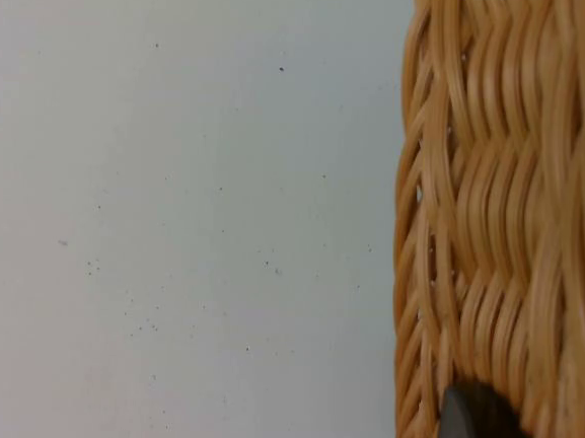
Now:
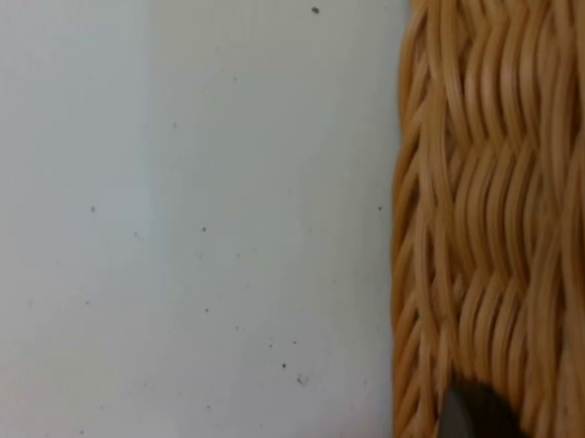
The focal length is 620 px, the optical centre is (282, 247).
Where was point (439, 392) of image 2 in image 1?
moved
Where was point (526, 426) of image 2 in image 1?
on the gripper
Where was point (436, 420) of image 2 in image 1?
moved
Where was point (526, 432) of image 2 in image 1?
on the gripper
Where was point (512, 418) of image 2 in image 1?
on the gripper
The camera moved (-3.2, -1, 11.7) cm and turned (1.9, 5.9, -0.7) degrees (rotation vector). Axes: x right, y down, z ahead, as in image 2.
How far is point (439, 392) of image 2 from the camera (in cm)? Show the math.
Match in image 1: it moved, so can't triangulate
Depth ≈ 12.0 cm
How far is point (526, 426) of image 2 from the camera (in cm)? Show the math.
Match in image 1: it moves with the camera, so can't triangulate
Depth ≈ 9.5 cm
